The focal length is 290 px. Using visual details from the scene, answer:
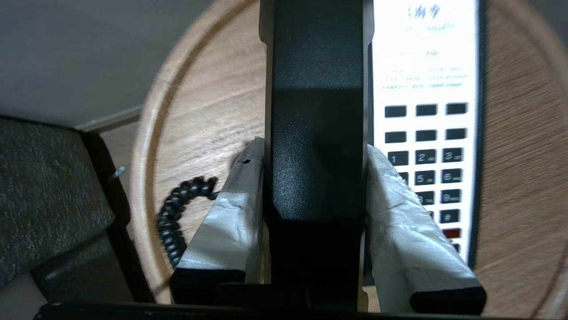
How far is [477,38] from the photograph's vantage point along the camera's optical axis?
20.1cm

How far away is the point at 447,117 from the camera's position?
210 millimetres

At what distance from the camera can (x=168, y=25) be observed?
43.3 cm

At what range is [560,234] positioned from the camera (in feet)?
0.885

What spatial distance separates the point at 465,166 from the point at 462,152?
1.2cm

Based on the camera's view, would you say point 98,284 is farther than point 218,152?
Yes

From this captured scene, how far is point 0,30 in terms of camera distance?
315 mm

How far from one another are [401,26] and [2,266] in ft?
1.814

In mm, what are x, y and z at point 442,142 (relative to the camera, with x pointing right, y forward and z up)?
(118, 213, 16)

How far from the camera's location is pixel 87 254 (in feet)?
2.004

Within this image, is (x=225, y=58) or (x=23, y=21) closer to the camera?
(x=225, y=58)

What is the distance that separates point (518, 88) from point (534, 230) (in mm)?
135

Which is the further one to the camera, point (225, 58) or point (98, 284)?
point (98, 284)

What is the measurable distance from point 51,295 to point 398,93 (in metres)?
0.618

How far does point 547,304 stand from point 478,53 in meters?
0.240

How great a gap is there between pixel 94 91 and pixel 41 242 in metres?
0.288

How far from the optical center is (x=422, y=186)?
0.218 m

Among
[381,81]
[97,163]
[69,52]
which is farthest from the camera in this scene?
[97,163]

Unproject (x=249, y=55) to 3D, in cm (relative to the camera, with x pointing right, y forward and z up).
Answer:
(-2.9, 23.7, 9.0)

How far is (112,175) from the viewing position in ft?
2.614

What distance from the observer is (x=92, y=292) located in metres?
0.580

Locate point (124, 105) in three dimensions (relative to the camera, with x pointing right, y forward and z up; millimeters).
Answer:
(-395, 705, 145)

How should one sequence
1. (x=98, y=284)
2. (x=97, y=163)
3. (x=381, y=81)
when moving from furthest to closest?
(x=97, y=163)
(x=98, y=284)
(x=381, y=81)
